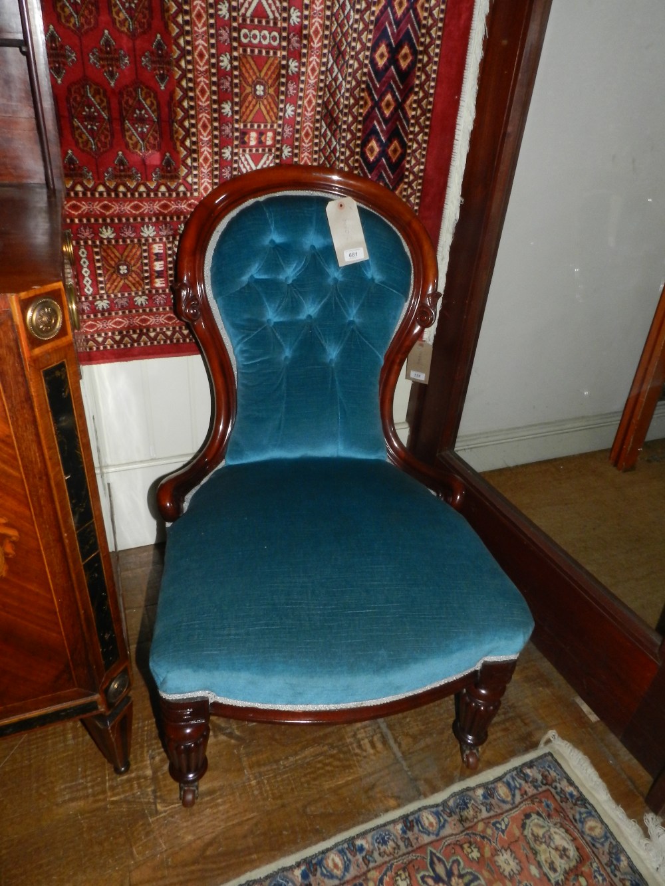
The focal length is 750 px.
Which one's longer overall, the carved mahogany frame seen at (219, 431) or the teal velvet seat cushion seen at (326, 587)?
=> carved mahogany frame
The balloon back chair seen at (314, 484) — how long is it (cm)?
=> 89
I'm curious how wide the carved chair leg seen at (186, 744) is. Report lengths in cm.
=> 6
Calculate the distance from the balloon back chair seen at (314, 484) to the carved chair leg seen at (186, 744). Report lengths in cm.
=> 44
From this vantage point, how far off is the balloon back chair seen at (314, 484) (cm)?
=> 124
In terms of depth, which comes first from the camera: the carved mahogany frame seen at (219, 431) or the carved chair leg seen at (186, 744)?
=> carved chair leg
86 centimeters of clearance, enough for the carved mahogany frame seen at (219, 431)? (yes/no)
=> yes
